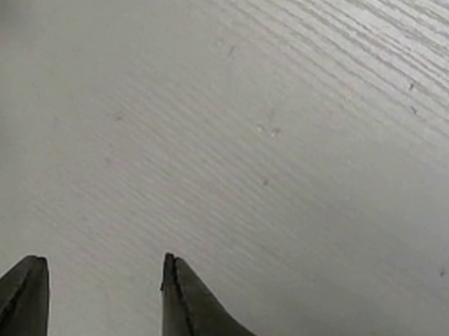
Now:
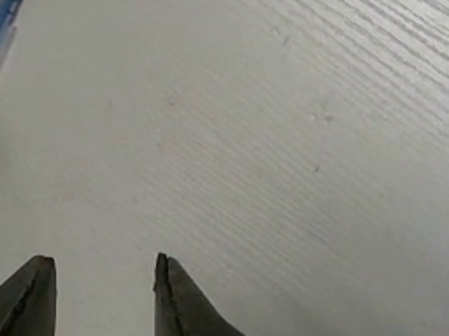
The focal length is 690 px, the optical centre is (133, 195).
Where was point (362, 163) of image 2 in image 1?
[311, 175]
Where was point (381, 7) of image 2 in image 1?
[324, 16]
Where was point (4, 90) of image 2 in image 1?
out of view
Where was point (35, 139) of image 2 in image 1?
out of view
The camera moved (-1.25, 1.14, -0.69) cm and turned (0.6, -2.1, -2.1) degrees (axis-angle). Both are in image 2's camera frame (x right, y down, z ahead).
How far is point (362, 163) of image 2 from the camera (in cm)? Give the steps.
In image 1: (311, 175)
Lens distortion: small
Corrected for the turn = (311, 175) rotated by (-0.6, 2.1, 2.1) degrees = (339, 189)
Parallax in y = 189 − 163 = 26 px
Pixels from centre = 189 − 195 = -6 px
Depth = (focal length × move down − pixels from centre × move ahead) ÷ parallax = (690 × 1.14 − (-6) × (-0.69)) ÷ 26 = (786.6 − 4.14) ÷ 26 = 782.46 ÷ 26 = 30.1 cm
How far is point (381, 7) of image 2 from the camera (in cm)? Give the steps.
In image 1: (324, 16)
Lens distortion: small
Corrected for the turn = (324, 16) rotated by (-0.6, 2.1, 2.1) degrees = (357, 29)
Parallax in x = 357 − 381 = -24 px
Pixels from centre = 357 − 133 = 224 px
Depth = (focal length × move right − pixels from centre × move ahead) ÷ parallax = (690 × (-1.25) − 224 × (-0.69)) ÷ (-24) = (-862.5 − (-154.56)) ÷ (-24) = -707.94 ÷ (-24) = 29.5 cm
